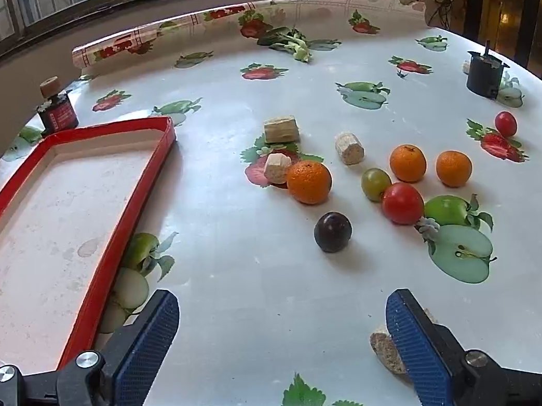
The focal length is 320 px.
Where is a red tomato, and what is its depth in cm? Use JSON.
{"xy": [402, 206], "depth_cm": 22.7}
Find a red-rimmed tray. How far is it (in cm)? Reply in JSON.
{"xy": [25, 290], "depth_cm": 20.6}
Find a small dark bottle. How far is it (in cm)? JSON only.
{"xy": [56, 112], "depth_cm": 38.4}
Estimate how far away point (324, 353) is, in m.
0.174
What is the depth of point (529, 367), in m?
0.141
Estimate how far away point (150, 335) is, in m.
0.085
